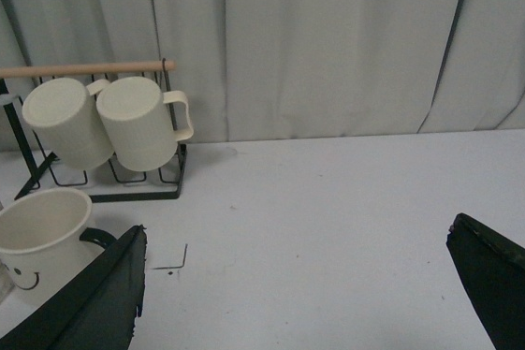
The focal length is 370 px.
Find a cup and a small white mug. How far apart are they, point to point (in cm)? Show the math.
Cup: at (136, 120), depth ≈ 41.7 cm
Small white mug: at (59, 109), depth ≈ 42.0 cm
Difference in the image plane ≈ 8.9 cm
Depth difference = 42.0 - 41.7 = 0.3 cm
Total distance = sqrt(difference in the image plane^2 + depth difference^2) = sqrt(8.9^2 + 0.3^2) = 8.9 cm
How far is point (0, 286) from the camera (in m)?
0.38
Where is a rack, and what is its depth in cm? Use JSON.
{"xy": [156, 69], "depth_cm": 48.1}
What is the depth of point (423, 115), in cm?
63.4
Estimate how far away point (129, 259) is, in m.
0.09
